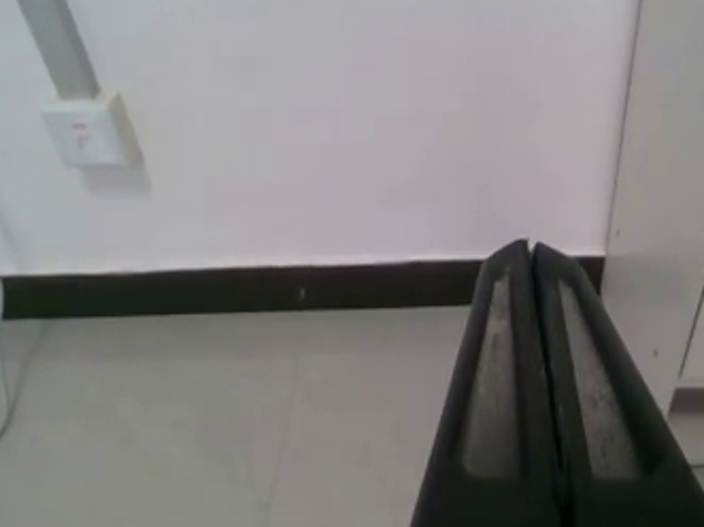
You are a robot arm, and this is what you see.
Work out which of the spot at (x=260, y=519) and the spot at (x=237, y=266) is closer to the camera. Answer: The spot at (x=260, y=519).
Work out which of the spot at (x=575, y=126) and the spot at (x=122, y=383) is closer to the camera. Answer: The spot at (x=575, y=126).
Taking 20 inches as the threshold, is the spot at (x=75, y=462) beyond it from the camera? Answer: Yes.
